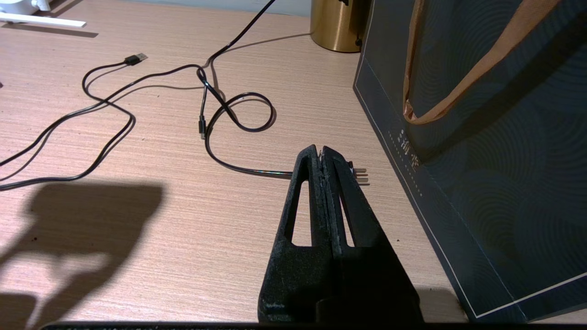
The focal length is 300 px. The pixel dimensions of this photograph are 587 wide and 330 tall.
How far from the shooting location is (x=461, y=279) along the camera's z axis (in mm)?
267

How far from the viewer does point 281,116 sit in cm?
41.2

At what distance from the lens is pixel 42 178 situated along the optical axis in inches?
13.14

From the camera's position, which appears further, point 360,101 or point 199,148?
point 360,101

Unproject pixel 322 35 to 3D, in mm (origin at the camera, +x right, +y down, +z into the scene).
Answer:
(48, -229, 514)

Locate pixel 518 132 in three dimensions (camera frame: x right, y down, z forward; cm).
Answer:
(14.2, -2.1, 18.7)

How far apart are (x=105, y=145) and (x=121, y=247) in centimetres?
14.3

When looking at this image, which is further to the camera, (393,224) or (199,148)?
(199,148)

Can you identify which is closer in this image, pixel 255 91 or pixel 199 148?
pixel 199 148

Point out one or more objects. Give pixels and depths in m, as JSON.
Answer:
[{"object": "dark bag", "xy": [481, 137], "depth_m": 0.218}]

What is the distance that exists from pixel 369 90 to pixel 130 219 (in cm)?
32.7

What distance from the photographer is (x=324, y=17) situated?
1.627ft

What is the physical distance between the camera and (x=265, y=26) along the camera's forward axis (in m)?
0.56

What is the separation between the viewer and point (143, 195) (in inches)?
12.82

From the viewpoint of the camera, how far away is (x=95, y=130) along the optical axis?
0.38 m

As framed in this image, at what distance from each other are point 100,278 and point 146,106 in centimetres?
23.9

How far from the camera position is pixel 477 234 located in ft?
0.78

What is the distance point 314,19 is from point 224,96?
0.23 m
